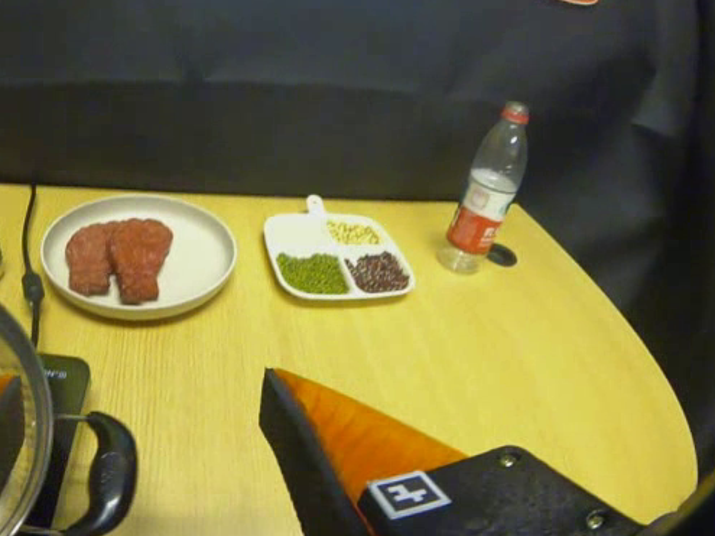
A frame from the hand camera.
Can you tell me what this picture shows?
A gripper reaches over a pale wooden table holding a plate with two reddish-brown pieces that look like meat, a divided white dish of what look like beans or grains, a plastic bottle and part of a pot with a black handle, with dark material behind.
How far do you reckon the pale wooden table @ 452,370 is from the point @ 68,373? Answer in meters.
0.341 m or so.
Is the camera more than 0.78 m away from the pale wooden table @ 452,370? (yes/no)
No.
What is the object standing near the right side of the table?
It's a clear plastic bottle with a red cap and a red and white label.
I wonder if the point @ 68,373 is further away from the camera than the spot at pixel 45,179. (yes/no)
No.
